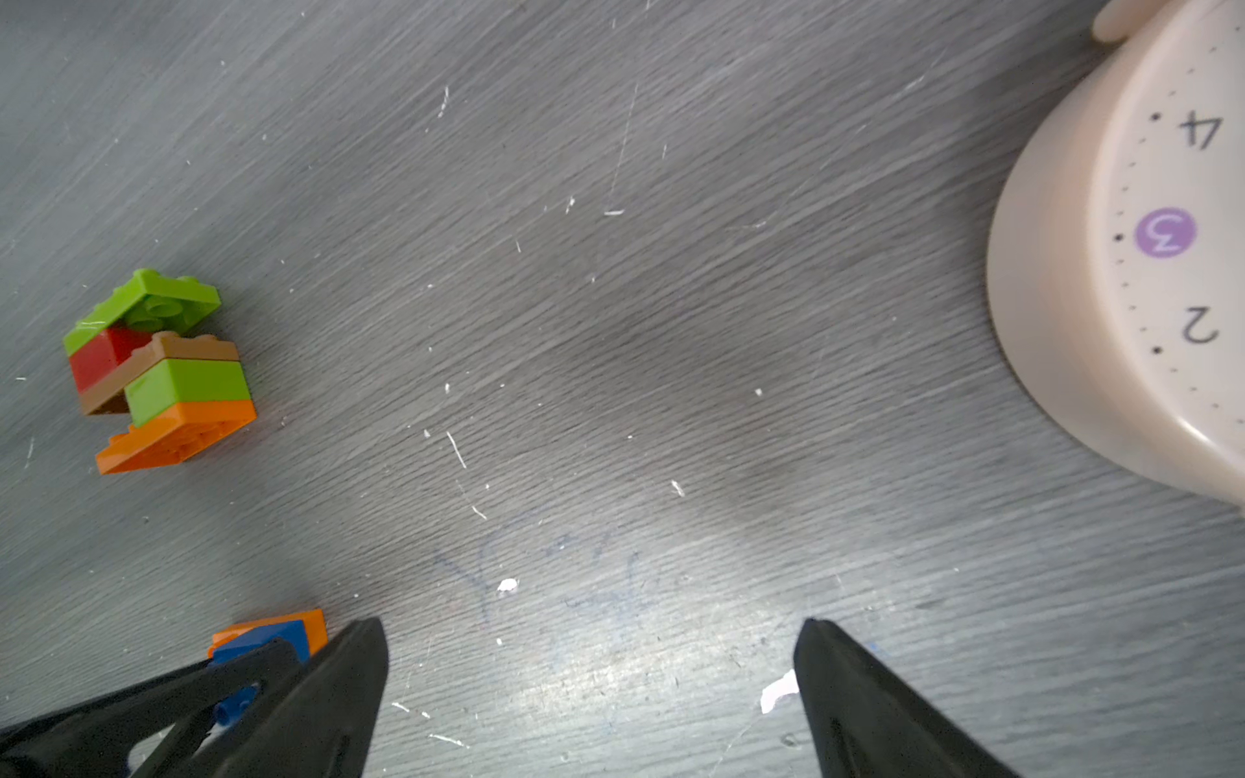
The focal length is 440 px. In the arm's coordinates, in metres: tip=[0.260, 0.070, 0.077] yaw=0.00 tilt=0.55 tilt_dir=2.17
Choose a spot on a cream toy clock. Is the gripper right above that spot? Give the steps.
Cream toy clock: at (1117, 236)
Where the gripper would land: (667, 538)
Offset right in the image ≈ 0.105 m
Offset up in the image ≈ 0.083 m
Image right, in the arm's axes = (cos(yaw), sin(yaw)) = (cos(0.00), sin(0.00)) = (1.000, 0.000)
Image up, in the arm's axes = (-sin(yaw), cos(yaw)) = (0.000, 1.000)
Move = offset right × image right + offset up × image up = 0.105 × (1.000, 0.000) + 0.083 × (0.000, 1.000) = (0.105, 0.083) m
Goal = tip + move = (0.260, 0.070) + (0.105, 0.083) = (0.365, 0.153) m
Distance to move = √(0.105² + 0.083²) = 0.134 m
Lined up (within 0.02 m)? 0.134 ≥ 0.02, so no
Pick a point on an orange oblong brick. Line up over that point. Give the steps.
Orange oblong brick: at (192, 425)
Where the gripper would land: (667, 538)
Offset right in the image ≈ -0.208 m
Offset up in the image ≈ 0.033 m
Image right, in the arm's axes = (cos(yaw), sin(yaw)) = (cos(0.00), sin(0.00)) = (1.000, 0.000)
Image up, in the arm's axes = (-sin(yaw), cos(yaw)) = (0.000, 1.000)
Move = offset right × image right + offset up × image up = -0.208 × (1.000, 0.000) + 0.033 × (0.000, 1.000) = (-0.208, 0.033) m
Goal = tip + move = (0.260, 0.070) + (-0.208, 0.033) = (0.052, 0.103) m
Distance to move = √((-0.208)² + 0.033²) = 0.211 m
Lined up before the move (within 0.02 m)? 0.211 ≥ 0.02, so no
